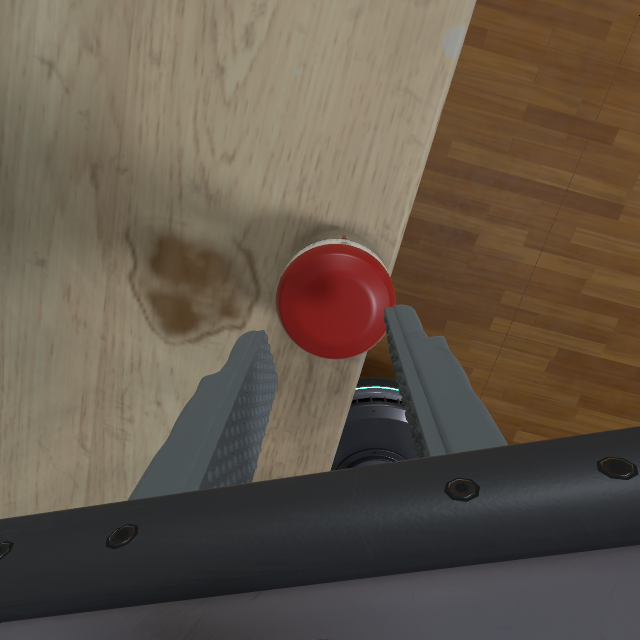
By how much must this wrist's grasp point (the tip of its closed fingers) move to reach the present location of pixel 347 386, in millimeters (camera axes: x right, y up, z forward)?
(15, -34, 128)

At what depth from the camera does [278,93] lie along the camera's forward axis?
0.26 m

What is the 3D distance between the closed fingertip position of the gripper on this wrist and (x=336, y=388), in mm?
134

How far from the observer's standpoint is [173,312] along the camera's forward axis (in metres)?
0.30

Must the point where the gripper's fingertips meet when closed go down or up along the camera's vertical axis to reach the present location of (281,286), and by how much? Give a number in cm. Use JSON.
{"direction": "up", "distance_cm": 2.7}

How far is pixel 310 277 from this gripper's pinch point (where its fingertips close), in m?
0.05

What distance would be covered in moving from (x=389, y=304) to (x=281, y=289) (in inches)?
2.15

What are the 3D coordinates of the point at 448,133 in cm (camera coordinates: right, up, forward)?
(29.5, 42.9, 106.9)

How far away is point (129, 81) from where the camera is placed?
0.26 metres

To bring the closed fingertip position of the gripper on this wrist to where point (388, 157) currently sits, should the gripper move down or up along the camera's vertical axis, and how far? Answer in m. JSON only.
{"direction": "up", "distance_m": 0.103}

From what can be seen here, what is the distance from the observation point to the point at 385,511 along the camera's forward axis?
0.06 m

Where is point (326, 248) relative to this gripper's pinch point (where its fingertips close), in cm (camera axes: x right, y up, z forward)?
(-0.1, 4.5, 4.2)

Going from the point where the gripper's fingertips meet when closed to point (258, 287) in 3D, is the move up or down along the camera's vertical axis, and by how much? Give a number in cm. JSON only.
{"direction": "up", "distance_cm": 3.1}

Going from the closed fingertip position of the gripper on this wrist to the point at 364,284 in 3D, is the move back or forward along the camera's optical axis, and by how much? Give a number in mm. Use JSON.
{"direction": "forward", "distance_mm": 40}

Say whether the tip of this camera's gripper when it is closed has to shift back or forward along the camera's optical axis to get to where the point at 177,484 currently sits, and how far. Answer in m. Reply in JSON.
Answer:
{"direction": "back", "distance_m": 0.089}

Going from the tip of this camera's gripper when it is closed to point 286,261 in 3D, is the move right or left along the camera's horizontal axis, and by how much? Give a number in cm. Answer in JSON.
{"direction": "left", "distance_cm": 2.4}

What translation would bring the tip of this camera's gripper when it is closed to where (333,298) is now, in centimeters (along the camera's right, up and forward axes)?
(0.3, 2.1, 4.3)

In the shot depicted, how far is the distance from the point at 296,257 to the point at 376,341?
0.06 meters

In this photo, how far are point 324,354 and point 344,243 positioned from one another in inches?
2.27

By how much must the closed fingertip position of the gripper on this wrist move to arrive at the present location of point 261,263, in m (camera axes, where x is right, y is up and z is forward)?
(-0.040, 0.045, 0.102)
